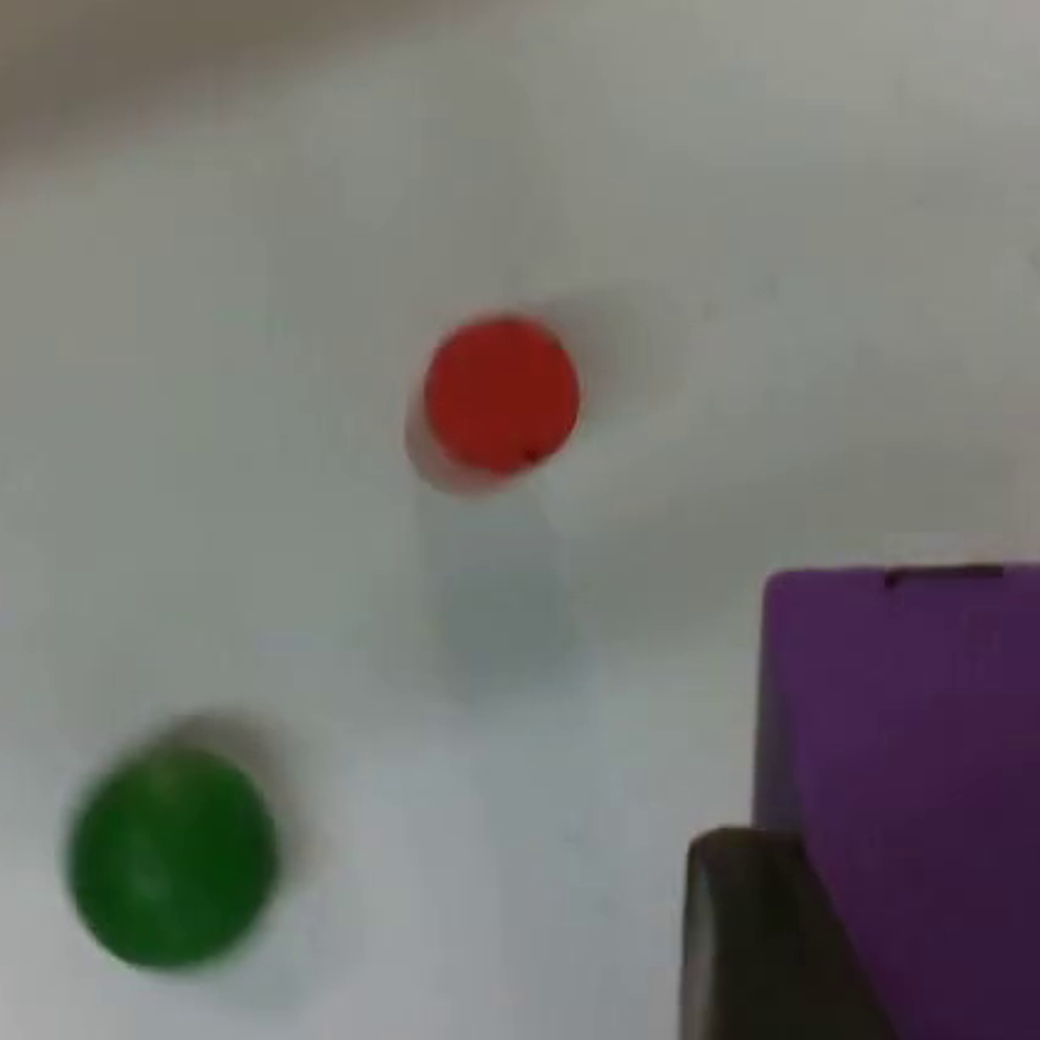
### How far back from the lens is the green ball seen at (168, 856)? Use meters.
About 0.29 m from the camera.

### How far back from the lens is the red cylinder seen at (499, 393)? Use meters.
About 0.28 m from the camera.

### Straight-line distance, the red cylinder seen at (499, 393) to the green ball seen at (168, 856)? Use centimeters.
Just about 11 cm.

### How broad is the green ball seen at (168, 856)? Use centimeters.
Best guess: 4 cm.

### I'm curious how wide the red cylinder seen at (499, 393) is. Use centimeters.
My estimate is 3 cm.

